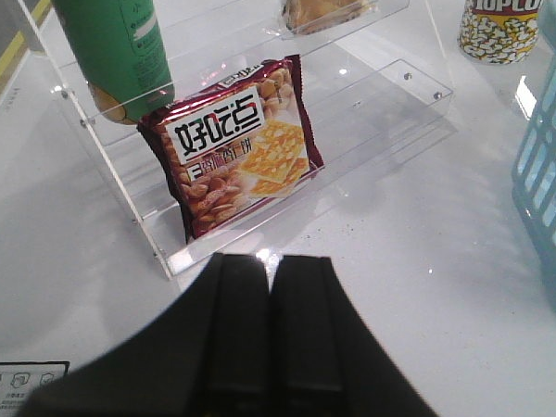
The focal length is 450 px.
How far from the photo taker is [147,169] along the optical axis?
0.47 m

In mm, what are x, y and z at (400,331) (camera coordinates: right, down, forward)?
(95, 95, 361)

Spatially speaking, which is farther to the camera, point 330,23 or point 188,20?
point 188,20

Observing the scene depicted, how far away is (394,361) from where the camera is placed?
34.6 centimetres

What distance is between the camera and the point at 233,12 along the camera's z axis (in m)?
0.65

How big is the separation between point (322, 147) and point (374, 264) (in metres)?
0.15

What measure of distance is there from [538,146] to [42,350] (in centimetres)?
42.7

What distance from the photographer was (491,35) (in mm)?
527

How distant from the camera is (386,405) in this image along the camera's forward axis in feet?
0.23

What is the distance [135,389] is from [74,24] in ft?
0.98

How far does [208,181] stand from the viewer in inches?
14.60

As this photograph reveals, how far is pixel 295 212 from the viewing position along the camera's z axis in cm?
43.3

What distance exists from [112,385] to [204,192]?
0.31 meters

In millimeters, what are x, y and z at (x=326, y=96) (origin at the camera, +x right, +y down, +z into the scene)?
(58, -133, 535)

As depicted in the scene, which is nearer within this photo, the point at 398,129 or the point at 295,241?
the point at 295,241

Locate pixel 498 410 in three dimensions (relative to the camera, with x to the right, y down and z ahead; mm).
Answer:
(152, 139, 325)

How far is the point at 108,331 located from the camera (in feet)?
1.21

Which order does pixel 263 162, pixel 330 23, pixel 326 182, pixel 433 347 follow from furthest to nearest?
pixel 326 182 > pixel 330 23 > pixel 263 162 > pixel 433 347

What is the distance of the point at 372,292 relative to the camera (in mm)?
382

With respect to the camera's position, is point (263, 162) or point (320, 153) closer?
point (263, 162)

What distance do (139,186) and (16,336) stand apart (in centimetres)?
16.9

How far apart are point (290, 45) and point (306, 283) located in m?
0.33

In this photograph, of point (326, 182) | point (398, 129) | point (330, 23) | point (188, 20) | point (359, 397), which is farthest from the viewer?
point (188, 20)
